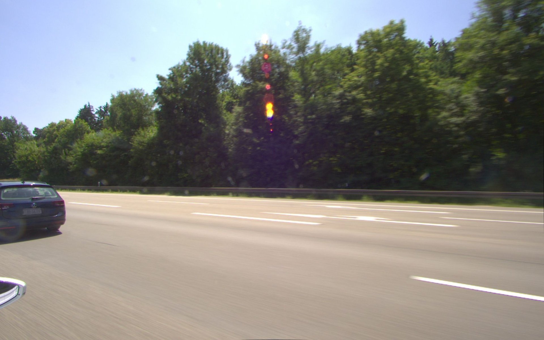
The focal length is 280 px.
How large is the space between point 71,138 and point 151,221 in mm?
57876

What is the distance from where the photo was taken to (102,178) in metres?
44.6

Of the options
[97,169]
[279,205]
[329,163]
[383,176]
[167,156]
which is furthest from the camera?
[97,169]

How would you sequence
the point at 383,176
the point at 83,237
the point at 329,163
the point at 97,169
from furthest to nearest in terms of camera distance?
1. the point at 97,169
2. the point at 329,163
3. the point at 383,176
4. the point at 83,237

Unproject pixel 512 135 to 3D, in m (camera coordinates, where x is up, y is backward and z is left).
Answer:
(2.75, -19.96, -17.27)

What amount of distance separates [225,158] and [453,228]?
27296 mm

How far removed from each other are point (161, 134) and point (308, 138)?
21.0 metres

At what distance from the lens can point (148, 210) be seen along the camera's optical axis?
1327cm

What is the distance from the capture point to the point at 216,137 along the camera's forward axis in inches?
1287

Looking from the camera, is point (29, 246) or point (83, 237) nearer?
point (29, 246)

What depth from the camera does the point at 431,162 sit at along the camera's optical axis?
2149 cm

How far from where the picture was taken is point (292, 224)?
30.3 feet

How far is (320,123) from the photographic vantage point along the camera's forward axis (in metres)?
24.7

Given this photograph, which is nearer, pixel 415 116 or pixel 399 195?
pixel 399 195

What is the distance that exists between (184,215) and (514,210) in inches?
580

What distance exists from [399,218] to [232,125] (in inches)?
1106

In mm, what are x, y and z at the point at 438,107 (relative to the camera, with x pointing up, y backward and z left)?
(5068, -21787, -12984)

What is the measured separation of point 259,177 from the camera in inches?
1195

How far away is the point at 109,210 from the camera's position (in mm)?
13119

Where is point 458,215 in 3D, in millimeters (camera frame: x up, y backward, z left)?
(-1547, -11224, -7515)

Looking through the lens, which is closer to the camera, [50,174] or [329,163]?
[329,163]

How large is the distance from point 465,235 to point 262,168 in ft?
75.4

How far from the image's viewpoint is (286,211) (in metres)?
12.6
